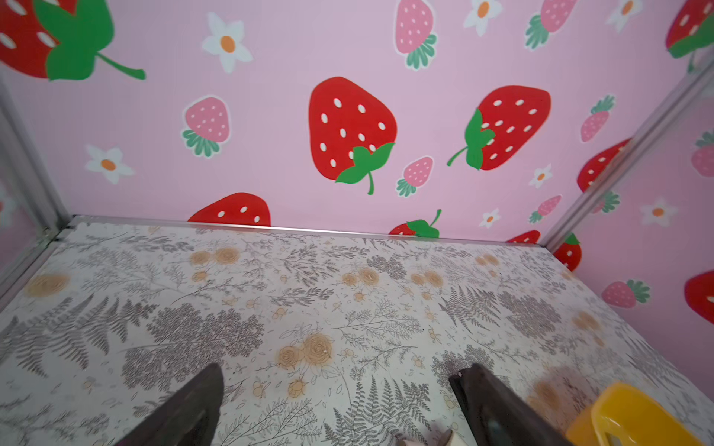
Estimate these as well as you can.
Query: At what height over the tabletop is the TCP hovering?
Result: 24.5 centimetres.
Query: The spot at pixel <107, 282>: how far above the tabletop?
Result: 0.0 centimetres.
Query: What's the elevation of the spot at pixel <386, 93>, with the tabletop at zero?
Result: 27.0 centimetres.
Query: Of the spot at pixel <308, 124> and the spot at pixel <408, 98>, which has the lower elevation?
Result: The spot at pixel <308, 124>.
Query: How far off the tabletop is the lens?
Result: 34.0 centimetres.
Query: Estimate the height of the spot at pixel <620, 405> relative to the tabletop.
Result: 2.9 centimetres.
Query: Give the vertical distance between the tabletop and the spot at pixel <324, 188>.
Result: 8.4 centimetres.
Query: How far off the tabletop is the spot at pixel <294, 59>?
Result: 28.2 centimetres.
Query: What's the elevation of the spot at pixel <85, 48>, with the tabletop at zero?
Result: 23.8 centimetres.
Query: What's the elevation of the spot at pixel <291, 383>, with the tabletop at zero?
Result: 0.0 centimetres.
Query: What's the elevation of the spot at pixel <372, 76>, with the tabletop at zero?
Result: 28.8 centimetres.
